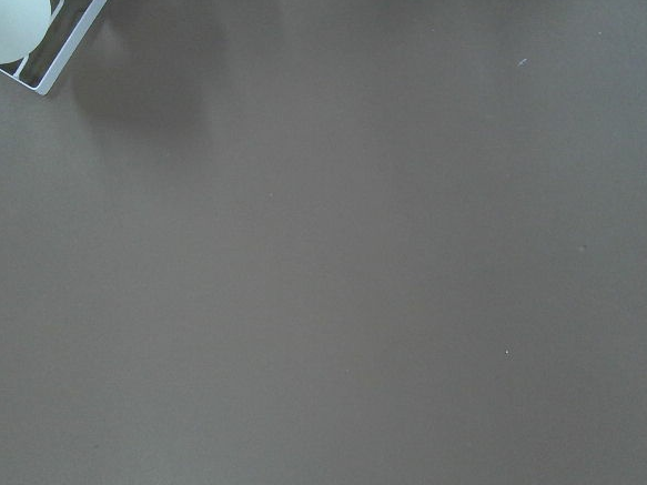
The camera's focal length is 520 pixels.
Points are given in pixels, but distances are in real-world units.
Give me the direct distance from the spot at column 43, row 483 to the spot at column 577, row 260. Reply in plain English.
The vector from the spot at column 43, row 483 to the spot at column 577, row 260 has a length of 49 cm.
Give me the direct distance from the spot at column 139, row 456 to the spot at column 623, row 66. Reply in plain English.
The vector from the spot at column 139, row 456 to the spot at column 623, row 66 has a length of 53 cm.
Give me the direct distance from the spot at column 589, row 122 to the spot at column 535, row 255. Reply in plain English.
The vector from the spot at column 589, row 122 to the spot at column 535, row 255 has a length of 12 cm.
